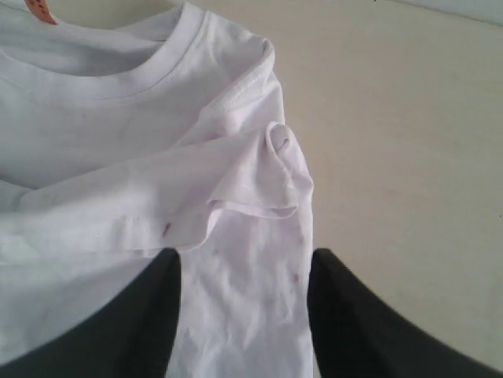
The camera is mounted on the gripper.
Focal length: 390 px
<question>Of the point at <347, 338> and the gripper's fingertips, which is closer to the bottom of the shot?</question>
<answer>The point at <347, 338>.</answer>
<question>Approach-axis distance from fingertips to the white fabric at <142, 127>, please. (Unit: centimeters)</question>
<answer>14.5cm.</answer>
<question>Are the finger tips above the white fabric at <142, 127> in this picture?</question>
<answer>No.</answer>
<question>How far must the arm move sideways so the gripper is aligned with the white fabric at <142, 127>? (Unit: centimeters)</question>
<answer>6.7cm to the left.</answer>
